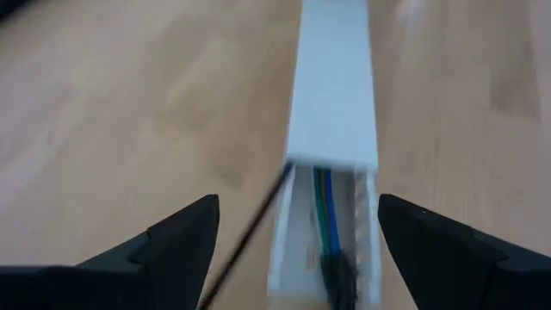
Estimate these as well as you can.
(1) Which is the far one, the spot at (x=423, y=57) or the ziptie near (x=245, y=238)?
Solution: the spot at (x=423, y=57)
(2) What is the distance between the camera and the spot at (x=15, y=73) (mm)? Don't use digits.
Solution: two hundred fifteen millimetres
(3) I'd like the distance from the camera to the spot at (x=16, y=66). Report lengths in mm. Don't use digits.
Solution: two hundred eighteen millimetres
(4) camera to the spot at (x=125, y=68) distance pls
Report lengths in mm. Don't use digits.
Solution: two hundred twenty-nine millimetres
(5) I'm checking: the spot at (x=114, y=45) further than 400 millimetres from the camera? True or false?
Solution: false
